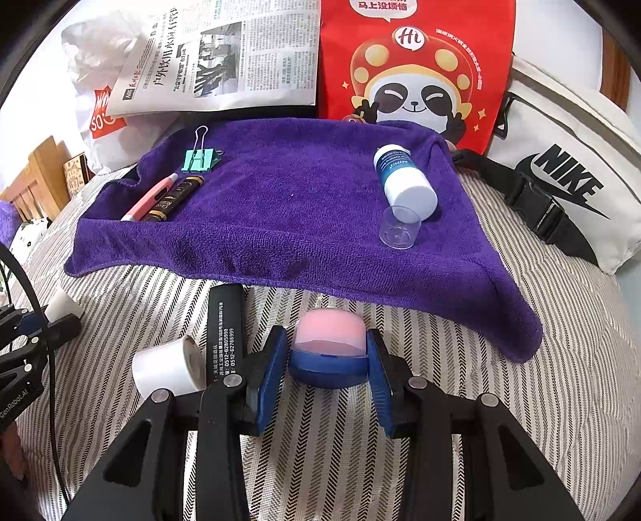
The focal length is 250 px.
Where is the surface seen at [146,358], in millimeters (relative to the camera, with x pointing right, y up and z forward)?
(-83, -40, 86)

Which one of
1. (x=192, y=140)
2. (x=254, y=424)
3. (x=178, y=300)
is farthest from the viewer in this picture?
(x=192, y=140)

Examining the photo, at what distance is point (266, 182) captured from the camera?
0.693 feet

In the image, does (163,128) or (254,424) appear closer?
(254,424)

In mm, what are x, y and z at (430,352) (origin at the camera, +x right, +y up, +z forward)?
(57, -43, 119)

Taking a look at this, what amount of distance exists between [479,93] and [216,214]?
0.32 meters

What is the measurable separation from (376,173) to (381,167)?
0.69 inches

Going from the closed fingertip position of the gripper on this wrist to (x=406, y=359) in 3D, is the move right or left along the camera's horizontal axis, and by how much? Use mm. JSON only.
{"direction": "right", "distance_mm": 41}

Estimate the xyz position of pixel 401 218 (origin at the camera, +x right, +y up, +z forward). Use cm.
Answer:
(5.6, 4.0, 17.5)

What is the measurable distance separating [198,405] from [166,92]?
33.1 cm

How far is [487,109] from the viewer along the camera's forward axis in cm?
20.4

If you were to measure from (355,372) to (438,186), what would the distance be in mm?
171

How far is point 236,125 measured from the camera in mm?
255

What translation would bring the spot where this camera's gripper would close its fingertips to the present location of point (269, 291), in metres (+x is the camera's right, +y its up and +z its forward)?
(-0.034, 0.025, 0.013)

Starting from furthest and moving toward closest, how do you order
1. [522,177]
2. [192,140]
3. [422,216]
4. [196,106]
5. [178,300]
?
[192,140] > [196,106] > [522,177] > [422,216] > [178,300]

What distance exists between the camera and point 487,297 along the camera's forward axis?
0.11m

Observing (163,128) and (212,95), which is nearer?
(212,95)

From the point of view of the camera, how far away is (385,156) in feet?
0.63

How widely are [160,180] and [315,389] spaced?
0.874 ft

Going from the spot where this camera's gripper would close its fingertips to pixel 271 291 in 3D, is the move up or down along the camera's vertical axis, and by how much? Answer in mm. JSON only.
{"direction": "up", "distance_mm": 25}

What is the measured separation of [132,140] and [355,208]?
35.5 centimetres

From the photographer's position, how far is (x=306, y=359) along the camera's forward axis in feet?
0.34

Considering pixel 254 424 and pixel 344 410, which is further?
pixel 344 410

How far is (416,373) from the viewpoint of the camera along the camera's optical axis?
0.11 m

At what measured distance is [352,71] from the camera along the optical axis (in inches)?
8.25

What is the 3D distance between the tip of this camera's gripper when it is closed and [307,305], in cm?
2.2

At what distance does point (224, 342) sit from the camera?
0.366 ft
